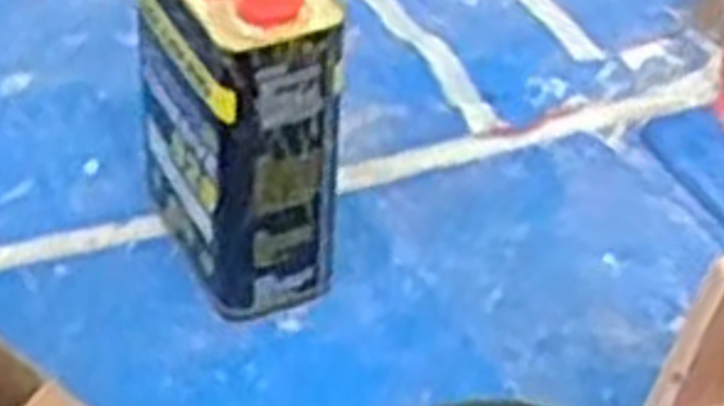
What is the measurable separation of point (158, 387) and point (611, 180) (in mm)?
394

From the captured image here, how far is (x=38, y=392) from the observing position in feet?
3.240

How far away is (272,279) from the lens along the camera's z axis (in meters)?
1.163

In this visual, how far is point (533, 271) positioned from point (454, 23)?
1.019 ft

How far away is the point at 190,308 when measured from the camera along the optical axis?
3.868ft

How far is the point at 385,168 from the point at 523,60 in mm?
175

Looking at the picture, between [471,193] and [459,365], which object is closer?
[459,365]

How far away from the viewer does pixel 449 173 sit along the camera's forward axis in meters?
1.309

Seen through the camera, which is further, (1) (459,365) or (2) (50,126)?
(2) (50,126)

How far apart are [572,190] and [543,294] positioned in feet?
0.414

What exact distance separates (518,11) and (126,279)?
46.1 cm

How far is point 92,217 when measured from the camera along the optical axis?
4.173ft

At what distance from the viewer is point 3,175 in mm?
1266

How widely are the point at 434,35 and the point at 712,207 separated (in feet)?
0.913

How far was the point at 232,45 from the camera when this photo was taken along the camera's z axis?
40.93 inches

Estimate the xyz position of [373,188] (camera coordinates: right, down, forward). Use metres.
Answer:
(0.008, -0.011, 1.277)

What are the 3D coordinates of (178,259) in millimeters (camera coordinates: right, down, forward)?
(-131, 41, 1210)

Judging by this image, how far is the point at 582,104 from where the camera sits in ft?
4.460

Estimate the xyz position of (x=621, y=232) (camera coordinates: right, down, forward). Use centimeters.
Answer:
(19.3, 2.2, 126.2)

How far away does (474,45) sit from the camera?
1.402 metres
